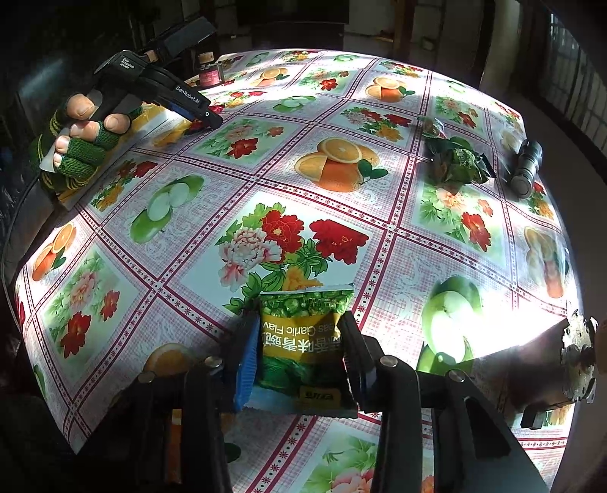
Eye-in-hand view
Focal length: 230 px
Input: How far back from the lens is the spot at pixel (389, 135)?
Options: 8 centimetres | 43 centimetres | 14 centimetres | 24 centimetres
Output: 24 centimetres
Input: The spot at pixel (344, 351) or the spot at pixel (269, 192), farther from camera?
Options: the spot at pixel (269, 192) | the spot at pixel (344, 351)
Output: the spot at pixel (269, 192)
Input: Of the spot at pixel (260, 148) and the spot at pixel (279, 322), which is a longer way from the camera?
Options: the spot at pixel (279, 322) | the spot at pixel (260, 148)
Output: the spot at pixel (260, 148)
